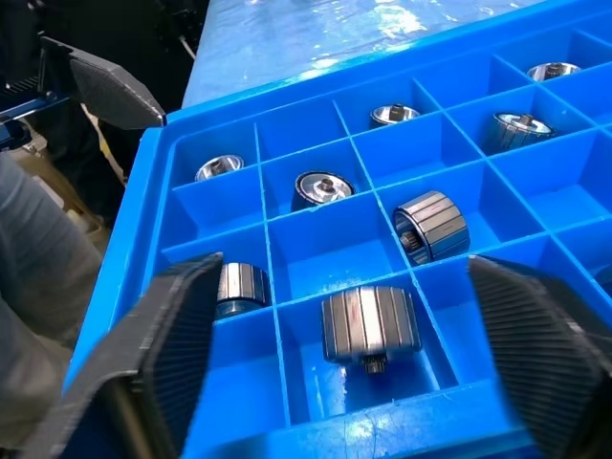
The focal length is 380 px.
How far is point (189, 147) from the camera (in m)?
0.242
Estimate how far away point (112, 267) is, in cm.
15.7
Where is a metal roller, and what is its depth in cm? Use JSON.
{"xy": [368, 320], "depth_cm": 13.4}
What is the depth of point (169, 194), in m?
0.207
